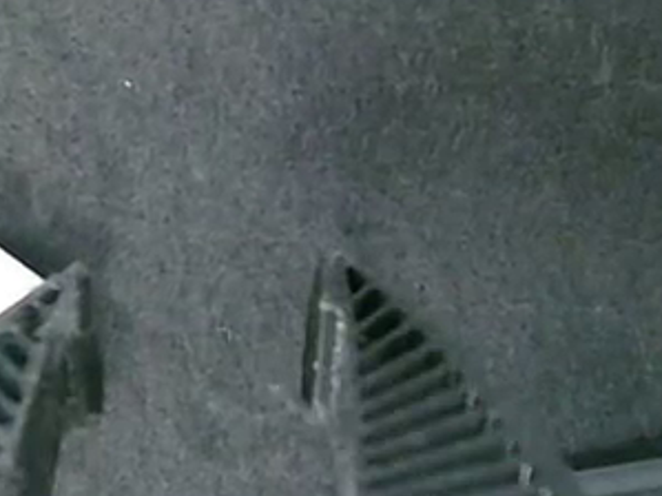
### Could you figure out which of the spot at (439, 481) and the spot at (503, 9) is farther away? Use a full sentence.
In this photo, of the spot at (439, 481) and the spot at (503, 9), the more distant one is the spot at (503, 9).

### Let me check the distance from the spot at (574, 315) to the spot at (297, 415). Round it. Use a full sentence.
The direct distance between the spot at (574, 315) and the spot at (297, 415) works out to 5 cm.

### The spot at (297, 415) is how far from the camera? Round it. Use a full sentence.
The depth at the spot at (297, 415) is 17 cm.

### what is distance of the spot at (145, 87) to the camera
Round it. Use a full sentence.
By my estimate, the spot at (145, 87) is 17 cm from the camera.

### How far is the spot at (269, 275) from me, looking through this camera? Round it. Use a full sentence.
From the lens, the spot at (269, 275) is about 17 cm away.

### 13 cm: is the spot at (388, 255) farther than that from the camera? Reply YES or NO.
YES

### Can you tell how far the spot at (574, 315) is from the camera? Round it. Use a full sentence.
Measured from the camera, the spot at (574, 315) is 17 cm away.

